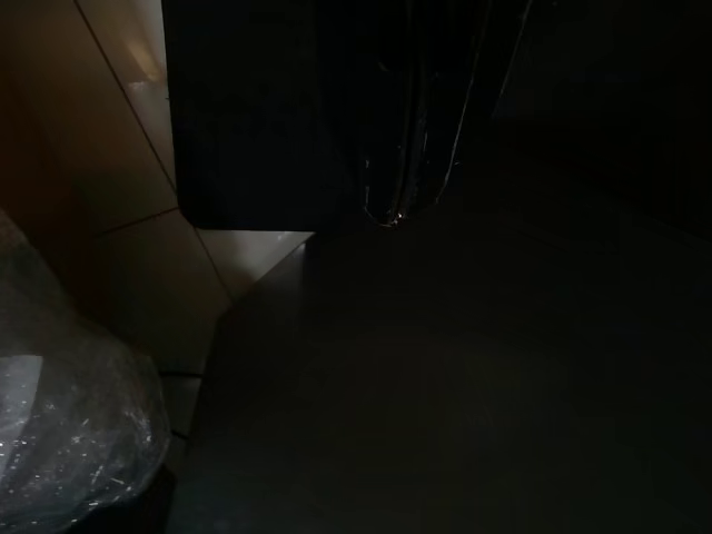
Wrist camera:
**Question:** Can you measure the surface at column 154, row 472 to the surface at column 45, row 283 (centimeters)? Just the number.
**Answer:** 23.2

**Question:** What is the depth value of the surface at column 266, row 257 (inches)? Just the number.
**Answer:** 30.7

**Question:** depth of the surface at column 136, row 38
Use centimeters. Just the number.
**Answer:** 58.1

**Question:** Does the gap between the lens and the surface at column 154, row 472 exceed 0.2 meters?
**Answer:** yes

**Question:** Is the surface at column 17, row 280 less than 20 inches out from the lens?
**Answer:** yes

